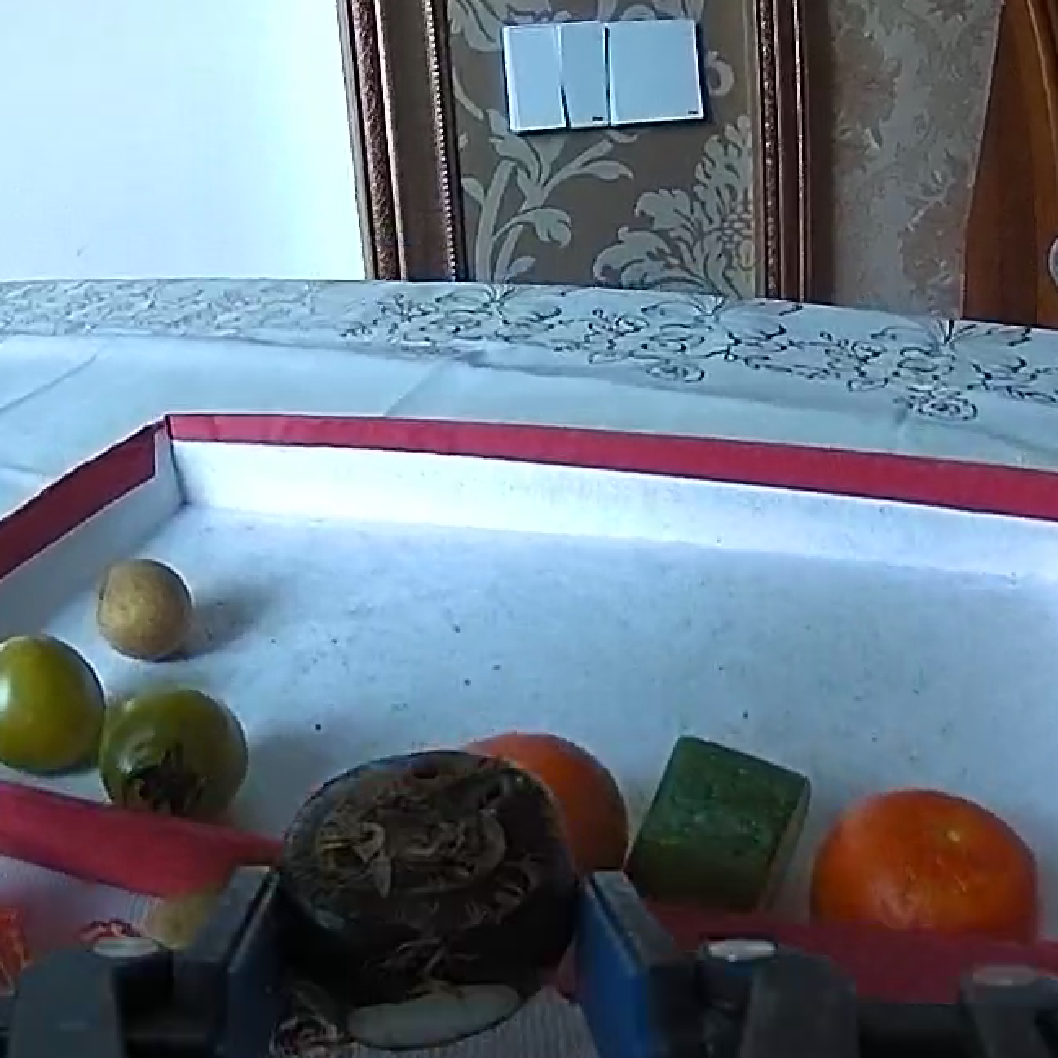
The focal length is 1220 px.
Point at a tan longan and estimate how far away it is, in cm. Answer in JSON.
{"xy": [144, 608], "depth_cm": 33.1}
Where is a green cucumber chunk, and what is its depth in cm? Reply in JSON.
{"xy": [714, 825], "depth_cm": 22.0}
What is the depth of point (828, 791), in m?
0.265
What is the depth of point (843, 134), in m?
1.080
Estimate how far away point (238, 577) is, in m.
0.384
